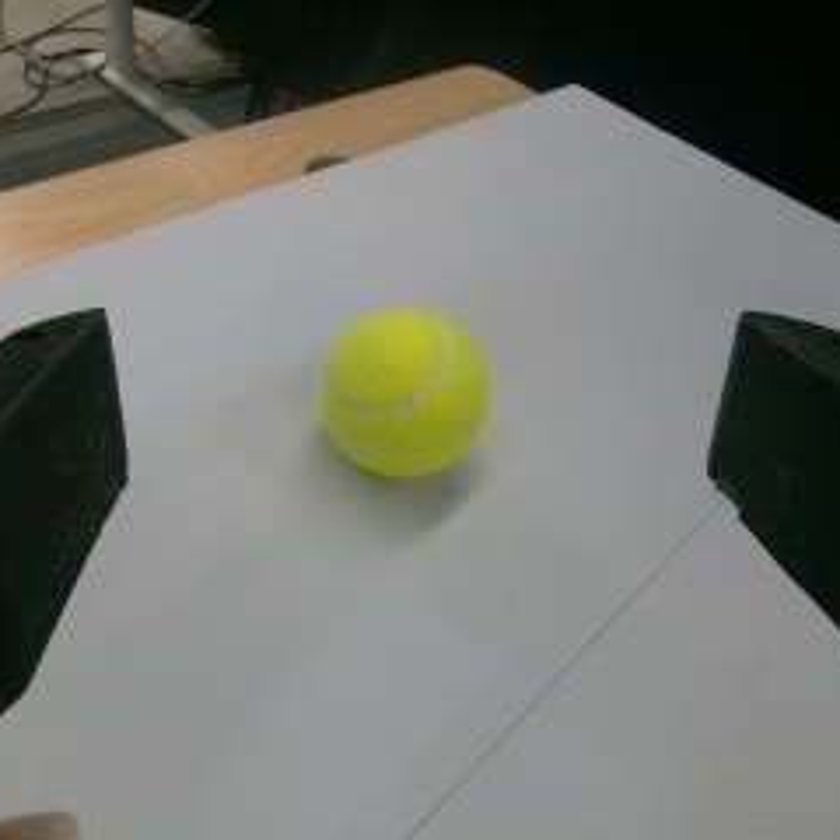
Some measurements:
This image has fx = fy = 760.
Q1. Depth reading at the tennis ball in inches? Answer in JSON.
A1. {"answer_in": 10.6}

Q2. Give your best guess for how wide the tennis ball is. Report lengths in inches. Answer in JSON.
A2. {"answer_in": 2.5}

